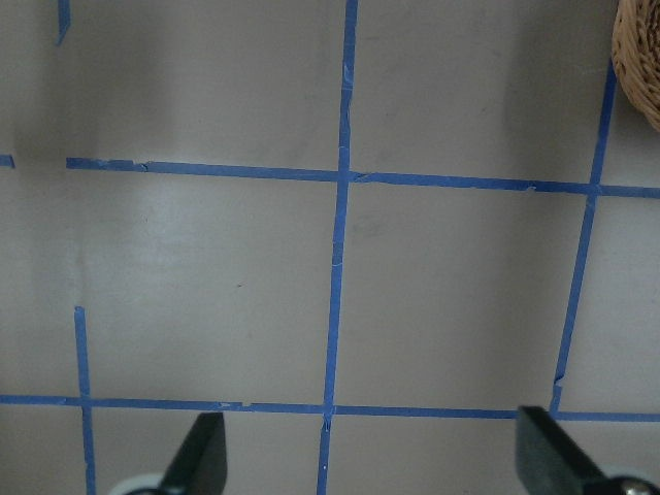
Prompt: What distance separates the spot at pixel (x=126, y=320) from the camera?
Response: 46.8 cm

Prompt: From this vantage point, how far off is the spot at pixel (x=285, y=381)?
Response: 48.9 cm

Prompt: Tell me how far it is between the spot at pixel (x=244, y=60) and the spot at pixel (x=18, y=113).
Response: 20.7 cm

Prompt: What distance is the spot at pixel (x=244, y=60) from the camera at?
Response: 41.6 cm

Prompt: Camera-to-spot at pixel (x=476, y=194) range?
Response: 44.9 cm

